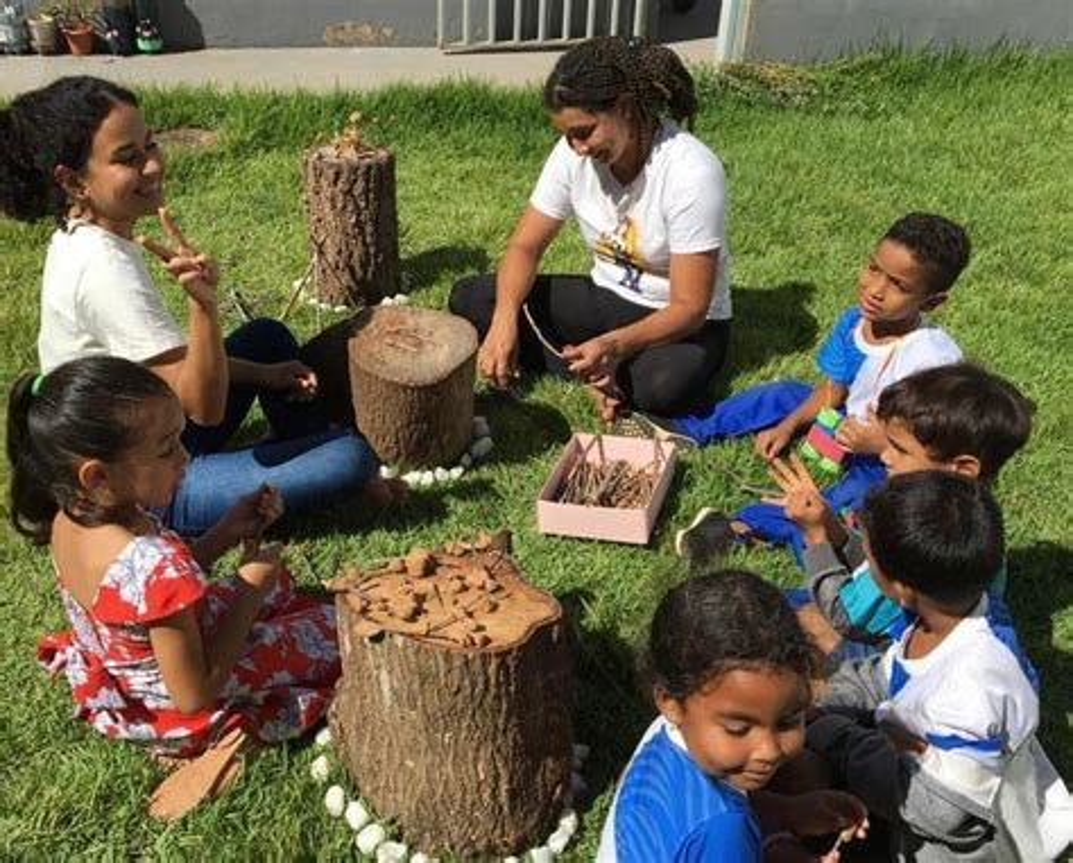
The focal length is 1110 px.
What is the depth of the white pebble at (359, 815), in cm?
260.7
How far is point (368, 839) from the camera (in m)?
2.562
